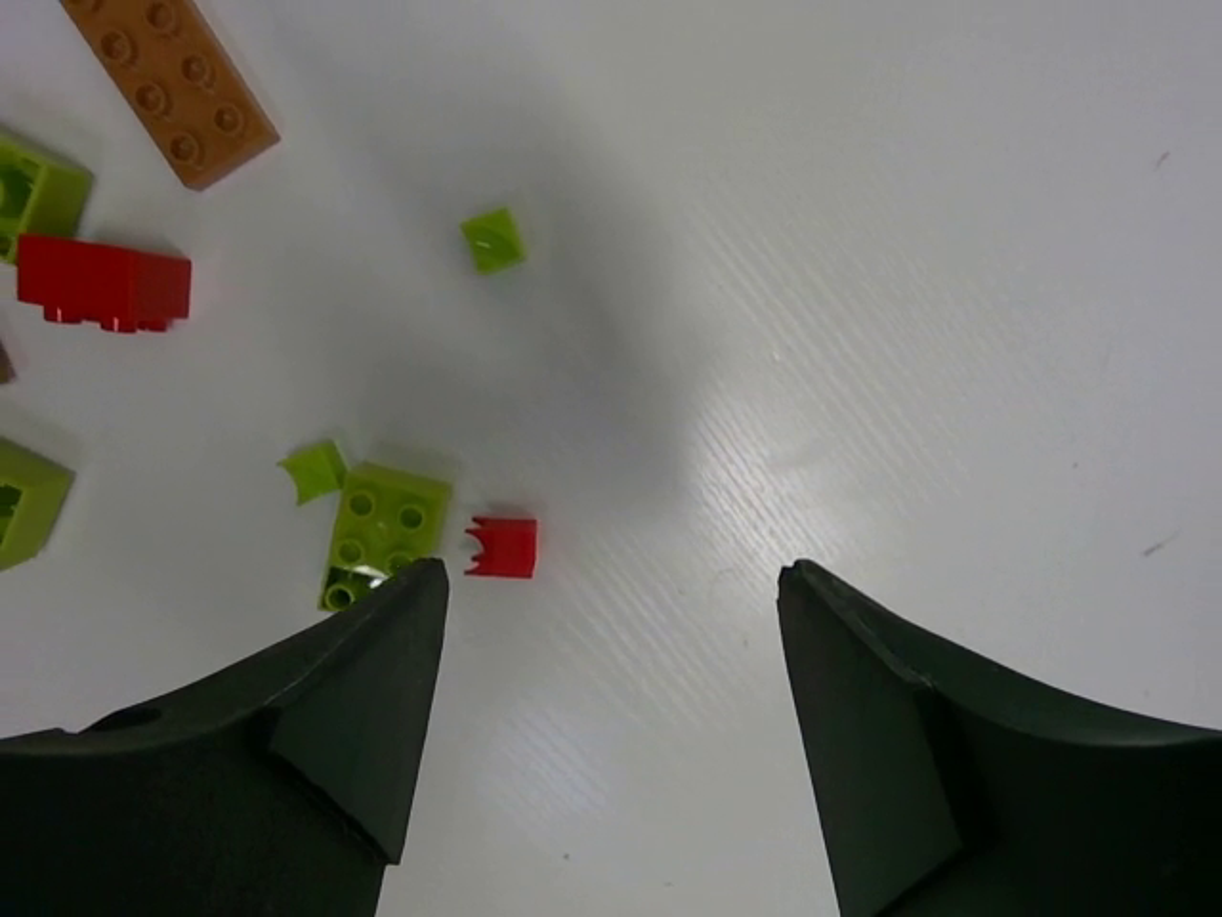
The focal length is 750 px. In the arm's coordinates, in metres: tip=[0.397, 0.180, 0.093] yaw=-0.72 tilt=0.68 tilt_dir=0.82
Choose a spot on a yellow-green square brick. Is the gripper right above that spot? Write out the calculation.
Yellow-green square brick: at (392, 511)
Going straight down, the gripper lands at: (603, 475)
Offset right in the image ≈ -0.066 m
Offset up in the image ≈ -0.008 m
Image right, in the arm's axes = (cos(yaw), sin(yaw)) = (cos(-0.72), sin(-0.72)) = (0.752, -0.659)
Image up, in the arm's axes = (-sin(yaw), cos(yaw)) = (0.659, 0.752)
Move = offset right × image right + offset up × image up = -0.066 × (0.752, -0.659) + (-0.008) × (0.659, 0.752) = (-0.055, 0.037) m
Target = tip + move = (0.397, 0.180) + (-0.055, 0.037) = (0.342, 0.217) m
Distance to move = √((-0.055)² + 0.037²) = 0.066 m
Lined up (within 0.02 m)? 0.066 ≥ 0.02, so no
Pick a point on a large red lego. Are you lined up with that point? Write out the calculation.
Large red lego: at (121, 287)
Going straight down, the gripper lands at: (603, 475)
Offset right in the image ≈ -0.136 m
Offset up in the image ≈ 0.061 m
Image right, in the arm's axes = (cos(yaw), sin(yaw)) = (cos(-0.72), sin(-0.72)) = (0.752, -0.659)
Image up, in the arm's axes = (-sin(yaw), cos(yaw)) = (0.659, 0.752)
Move = offset right × image right + offset up × image up = -0.136 × (0.752, -0.659) + 0.061 × (0.659, 0.752) = (-0.062, 0.135) m
Target = tip + move = (0.397, 0.180) + (-0.062, 0.135) = (0.335, 0.315) m
Distance to move = √((-0.062)² + 0.135²) = 0.149 m
Lined up (within 0.02 m)? 0.149 ≥ 0.02, so no
